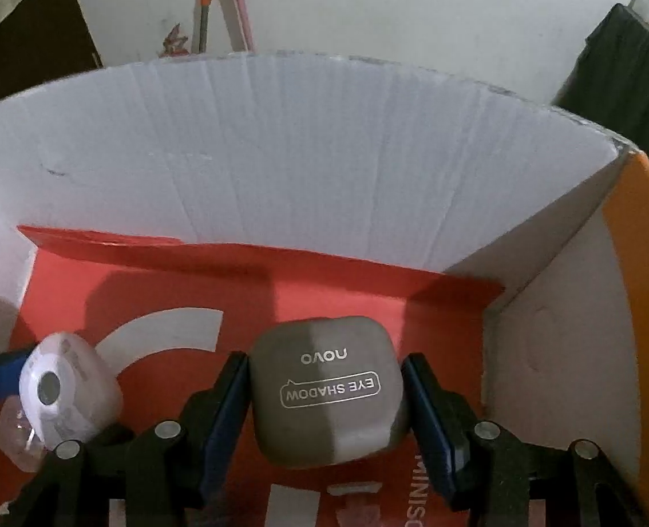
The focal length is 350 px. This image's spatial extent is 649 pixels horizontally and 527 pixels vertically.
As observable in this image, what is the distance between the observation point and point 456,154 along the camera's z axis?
86 mm

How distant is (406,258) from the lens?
13.1cm

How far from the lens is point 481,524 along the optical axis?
0.05 meters

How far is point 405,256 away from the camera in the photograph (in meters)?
0.13

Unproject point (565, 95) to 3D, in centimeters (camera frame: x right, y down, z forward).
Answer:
(82.4, -58.1, 90.5)

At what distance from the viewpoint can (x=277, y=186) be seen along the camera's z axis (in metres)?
0.11

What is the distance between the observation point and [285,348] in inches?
4.27

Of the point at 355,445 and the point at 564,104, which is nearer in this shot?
the point at 355,445

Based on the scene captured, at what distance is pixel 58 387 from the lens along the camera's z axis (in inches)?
3.90

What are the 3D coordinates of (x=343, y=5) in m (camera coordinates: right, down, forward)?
(0.056, -0.785, 0.865)

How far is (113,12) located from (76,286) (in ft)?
4.62

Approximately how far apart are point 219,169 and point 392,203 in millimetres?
56

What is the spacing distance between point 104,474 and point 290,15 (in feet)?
3.95

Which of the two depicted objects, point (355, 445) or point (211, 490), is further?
point (355, 445)

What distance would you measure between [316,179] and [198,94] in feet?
0.14

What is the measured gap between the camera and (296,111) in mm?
85

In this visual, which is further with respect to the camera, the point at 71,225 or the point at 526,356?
the point at 71,225
